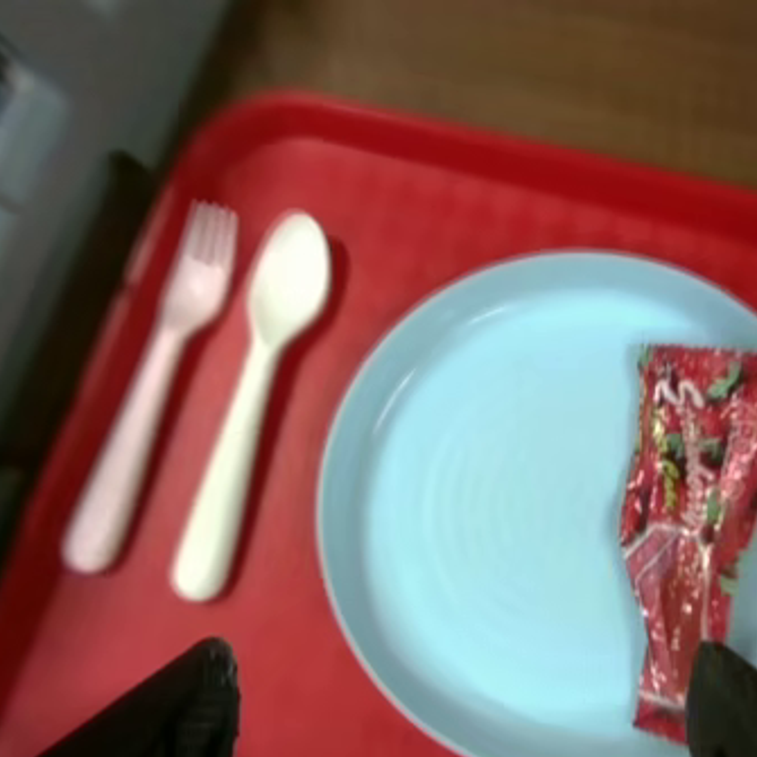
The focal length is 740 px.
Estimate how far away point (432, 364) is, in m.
0.289
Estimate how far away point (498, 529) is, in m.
0.275
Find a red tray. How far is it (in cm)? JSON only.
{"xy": [434, 199], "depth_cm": 31.0}
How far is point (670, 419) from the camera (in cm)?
26.3
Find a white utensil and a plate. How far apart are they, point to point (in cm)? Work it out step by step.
White utensil: at (294, 260), depth ≈ 30.4 cm
Plate: at (480, 441), depth ≈ 28.2 cm
Gap across the image ≈ 10.6 cm
Depth gap = 30.4 - 28.2 = 2.2 cm
Distance = √(gap across the image² + depth gap²) = √(10.6² + 2.2²) = 10.8 cm
